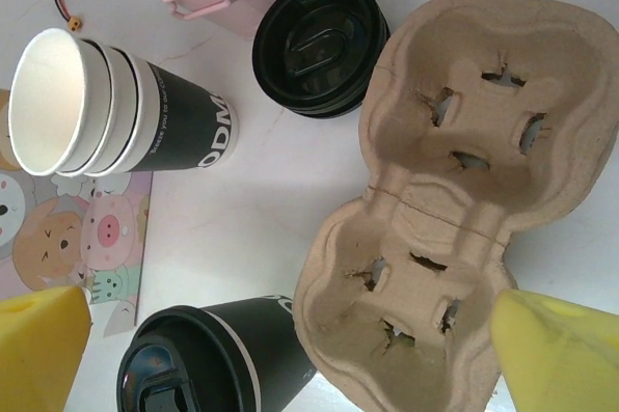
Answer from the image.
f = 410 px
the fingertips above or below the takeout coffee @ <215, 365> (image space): above
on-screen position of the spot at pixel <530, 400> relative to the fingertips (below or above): below
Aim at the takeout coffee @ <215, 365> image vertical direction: down
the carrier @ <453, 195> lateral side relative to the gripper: right
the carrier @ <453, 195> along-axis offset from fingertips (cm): 10
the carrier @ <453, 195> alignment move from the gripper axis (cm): right by 8 and down by 3
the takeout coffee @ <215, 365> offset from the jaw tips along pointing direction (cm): 6
